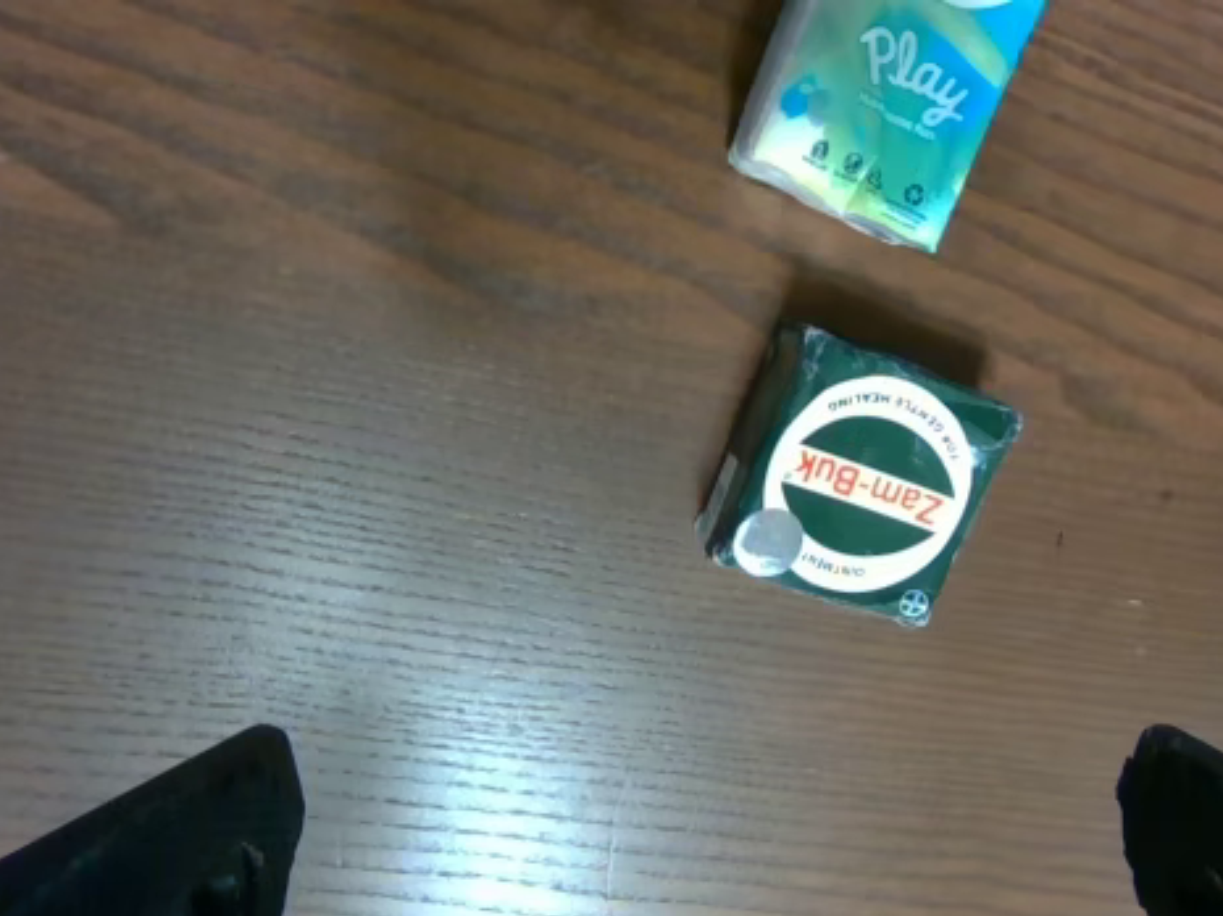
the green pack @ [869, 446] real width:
6.6 centimetres.
